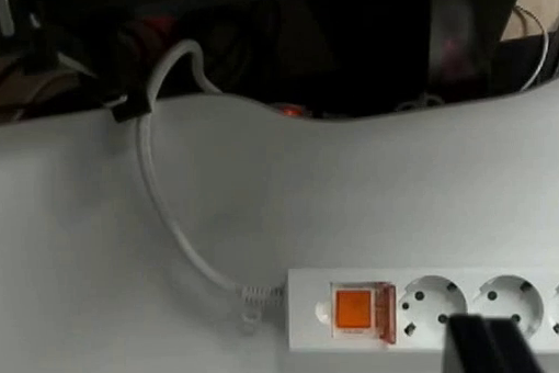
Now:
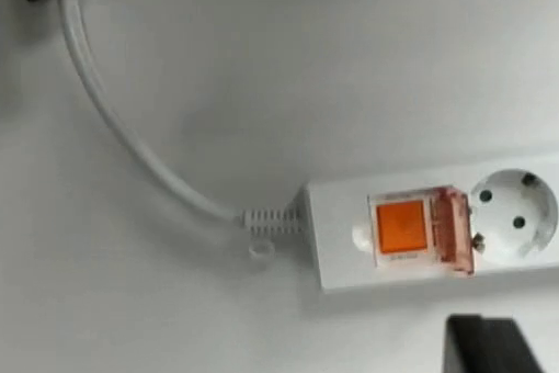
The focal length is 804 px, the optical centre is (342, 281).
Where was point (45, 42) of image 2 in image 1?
[123, 152]
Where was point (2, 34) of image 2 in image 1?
[96, 144]
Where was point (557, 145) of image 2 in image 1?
[477, 264]
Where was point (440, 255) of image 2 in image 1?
[379, 333]
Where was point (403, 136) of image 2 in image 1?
[367, 247]
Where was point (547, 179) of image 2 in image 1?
[460, 286]
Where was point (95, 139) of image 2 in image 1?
[145, 223]
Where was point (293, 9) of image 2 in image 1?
[298, 148]
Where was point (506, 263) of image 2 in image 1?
[427, 345]
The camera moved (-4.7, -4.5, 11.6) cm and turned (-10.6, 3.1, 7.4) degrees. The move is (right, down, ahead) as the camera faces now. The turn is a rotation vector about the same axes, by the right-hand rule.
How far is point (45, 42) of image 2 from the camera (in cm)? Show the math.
Same point in image 1: (123, 152)
Lens distortion: small
With the camera's turn undone = (123, 152) rotated by (10.6, -3.1, -7.4) degrees = (38, 24)
Shift in y = 24 - 42 = -18 px
Pixels from centre = 24 - 281 = -257 px
Depth = (focal length · move down - pixels from centre · move ahead) / shift = (804 · (-4.5) - (-257) · 11.6) / (-18) = (-3618 - (-2981.2)) / (-18) = -636.8 / (-18) = 35.4 cm
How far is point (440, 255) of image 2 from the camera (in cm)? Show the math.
Same point in image 1: (379, 333)
Lens distortion: small
With the camera's turn undone = (379, 333) rotated by (10.6, -3.1, -7.4) degrees = (332, 182)
Shift in x = 332 - 440 = -108 px
Pixels from centre = 332 - 342 = -10 px
Depth = (focal length · move right - pixels from centre · move ahead) / shift = (804 · (-4.7) - (-10) · 11.6) / (-108) = (-3778.8 - (-116)) / (-108) = -3662.8 / (-108) = 33.9 cm
